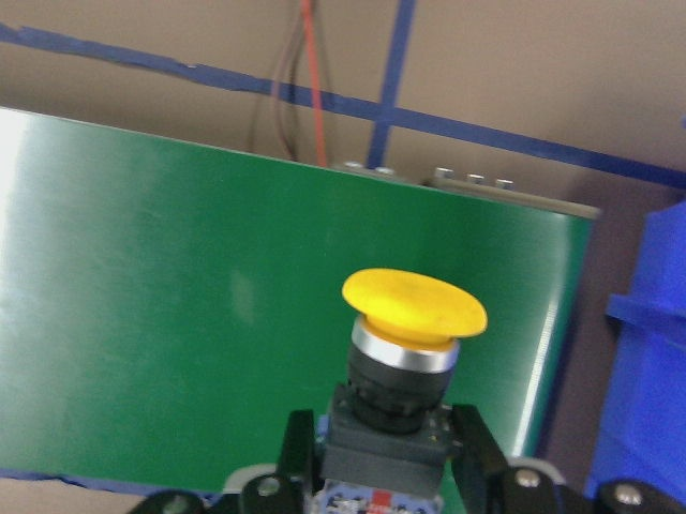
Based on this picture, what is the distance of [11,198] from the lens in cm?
19.8

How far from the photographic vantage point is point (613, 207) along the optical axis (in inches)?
11.73

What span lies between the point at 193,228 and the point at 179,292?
0.03 m

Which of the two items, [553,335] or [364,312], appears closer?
[364,312]

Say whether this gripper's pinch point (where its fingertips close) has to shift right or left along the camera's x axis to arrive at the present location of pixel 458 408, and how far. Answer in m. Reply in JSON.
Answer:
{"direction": "right", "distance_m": 0.021}

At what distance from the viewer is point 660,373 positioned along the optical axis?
0.863 ft

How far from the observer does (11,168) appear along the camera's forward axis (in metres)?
0.20

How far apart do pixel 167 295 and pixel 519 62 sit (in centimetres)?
22.6

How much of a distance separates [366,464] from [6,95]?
0.865 ft

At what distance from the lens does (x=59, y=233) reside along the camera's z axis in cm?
20.2

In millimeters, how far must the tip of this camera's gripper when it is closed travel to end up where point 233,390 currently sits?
84

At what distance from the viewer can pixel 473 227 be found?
21.8 centimetres

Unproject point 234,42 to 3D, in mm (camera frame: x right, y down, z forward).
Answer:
(-59, -115, 266)

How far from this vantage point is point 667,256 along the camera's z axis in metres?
0.27

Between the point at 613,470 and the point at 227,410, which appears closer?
the point at 227,410

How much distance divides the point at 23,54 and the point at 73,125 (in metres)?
0.10

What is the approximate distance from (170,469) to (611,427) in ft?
0.82

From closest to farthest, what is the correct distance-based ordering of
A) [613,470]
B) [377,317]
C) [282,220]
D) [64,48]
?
[377,317], [282,220], [64,48], [613,470]

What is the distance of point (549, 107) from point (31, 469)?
0.32 metres

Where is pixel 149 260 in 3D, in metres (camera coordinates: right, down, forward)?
(-0.081, 0.002, 0.207)

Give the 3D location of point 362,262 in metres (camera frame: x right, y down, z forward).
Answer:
(0.008, 0.003, 0.216)

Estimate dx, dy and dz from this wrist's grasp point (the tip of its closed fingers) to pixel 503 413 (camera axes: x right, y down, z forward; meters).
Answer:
(0.061, 0.015, 0.071)

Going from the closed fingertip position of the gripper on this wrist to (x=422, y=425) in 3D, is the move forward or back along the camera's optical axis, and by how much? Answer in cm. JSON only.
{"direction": "back", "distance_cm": 2.1}

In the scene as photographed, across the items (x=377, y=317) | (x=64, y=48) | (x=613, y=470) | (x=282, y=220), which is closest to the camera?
(x=377, y=317)

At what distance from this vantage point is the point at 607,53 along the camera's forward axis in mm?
286

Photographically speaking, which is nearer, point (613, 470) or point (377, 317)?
point (377, 317)

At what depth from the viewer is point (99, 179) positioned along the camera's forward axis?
20.0 cm
